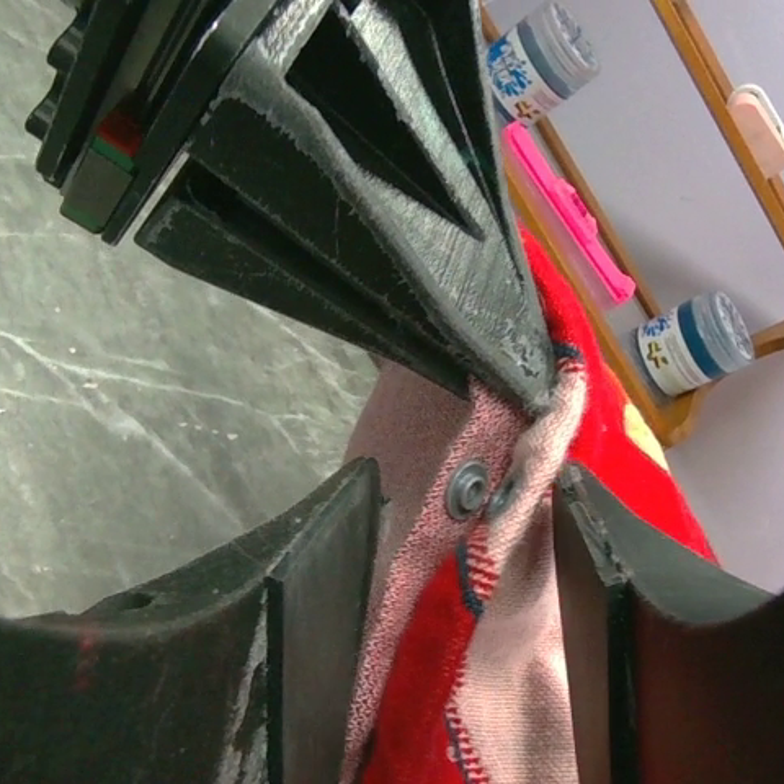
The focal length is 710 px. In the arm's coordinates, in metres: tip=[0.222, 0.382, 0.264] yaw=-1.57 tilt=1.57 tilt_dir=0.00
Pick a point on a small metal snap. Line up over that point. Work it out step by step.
Small metal snap: pixel (467, 489)
Where the gripper would land: (2, 703)
Gap right in the picture ≈ -0.011 m (measured in the arm's xy plane; from this camera angle, the point appears right of the landing spot)
Gap up in the picture ≈ -0.013 m (measured in the arm's xy plane; from this camera angle, the point appears above the landing spot)
Picture right, in the arm's axes = (cos(yaw), sin(yaw)) = (cos(-1.57), sin(-1.57)) = (0.001, -1.000)
Picture up, in the arm's axes = (-sin(yaw), cos(yaw)) = (1.000, 0.001)
Move = gap right × picture right + gap up × picture up = -0.011 × (0.001, -1.000) + (-0.013) × (1.000, 0.001) = (-0.013, 0.011) m
Target = tip + move = (0.222, 0.382) + (-0.013, 0.011) = (0.209, 0.393) m
Distance to move = √((-0.013)² + 0.011²) = 0.017 m
Lined up before moving (within 0.02 m)? 0.017 < 0.02, so yes
